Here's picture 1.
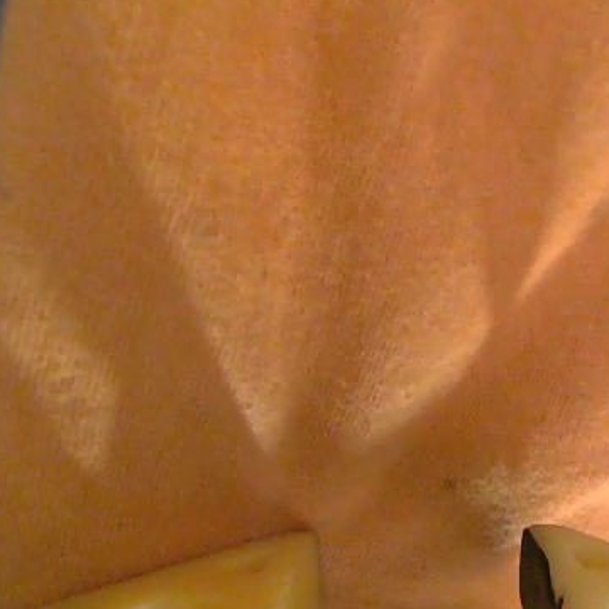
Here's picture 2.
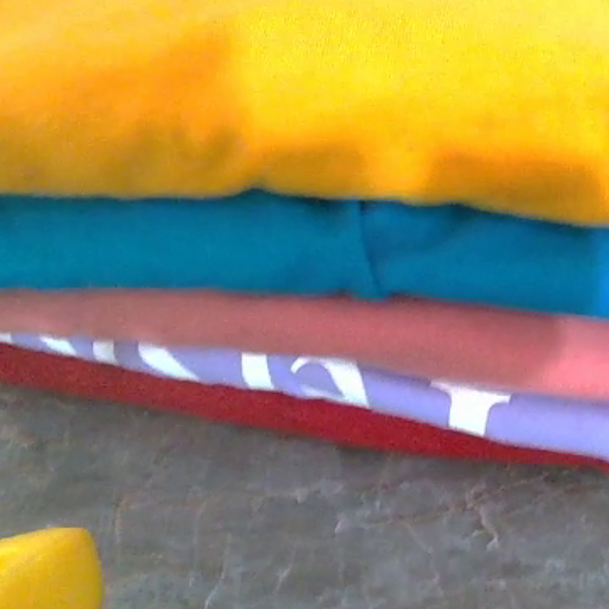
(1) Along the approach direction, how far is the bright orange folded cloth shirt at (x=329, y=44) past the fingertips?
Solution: That'd be 7.1 cm.
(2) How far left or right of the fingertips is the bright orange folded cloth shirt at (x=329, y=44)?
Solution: For the bright orange folded cloth shirt at (x=329, y=44): 1.7 cm to the left.
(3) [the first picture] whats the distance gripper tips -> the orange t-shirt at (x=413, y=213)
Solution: Around 4.9 cm to the orange t-shirt at (x=413, y=213).
